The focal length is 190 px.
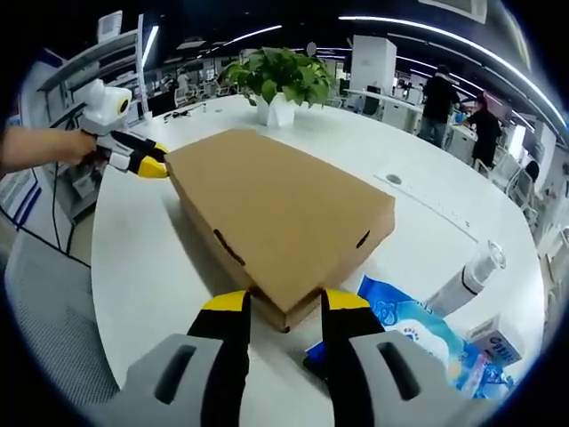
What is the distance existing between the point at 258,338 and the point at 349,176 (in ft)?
0.617

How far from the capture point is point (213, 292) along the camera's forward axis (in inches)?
7.30

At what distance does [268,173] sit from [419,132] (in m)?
3.100

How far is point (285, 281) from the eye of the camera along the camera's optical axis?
0.103 metres

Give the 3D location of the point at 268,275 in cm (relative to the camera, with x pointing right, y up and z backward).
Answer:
(-0.9, -3.8, -10.5)

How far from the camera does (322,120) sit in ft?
2.342

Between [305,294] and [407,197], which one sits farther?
[407,197]

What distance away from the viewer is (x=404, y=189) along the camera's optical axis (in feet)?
1.125

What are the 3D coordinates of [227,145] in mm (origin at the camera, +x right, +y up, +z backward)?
(-83, 93, -249)

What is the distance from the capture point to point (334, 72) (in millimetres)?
4398

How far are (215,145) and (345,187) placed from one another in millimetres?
194

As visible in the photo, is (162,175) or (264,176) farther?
(162,175)

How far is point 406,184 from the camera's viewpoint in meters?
0.359

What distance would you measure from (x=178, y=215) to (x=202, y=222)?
0.537ft

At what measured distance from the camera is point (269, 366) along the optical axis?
0.419ft

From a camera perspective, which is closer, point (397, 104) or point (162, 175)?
point (162, 175)

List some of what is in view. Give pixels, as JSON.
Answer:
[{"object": "small carton", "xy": [498, 342]}, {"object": "pump bottle", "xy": [467, 276]}]

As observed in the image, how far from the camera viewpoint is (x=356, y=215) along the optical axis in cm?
14.1
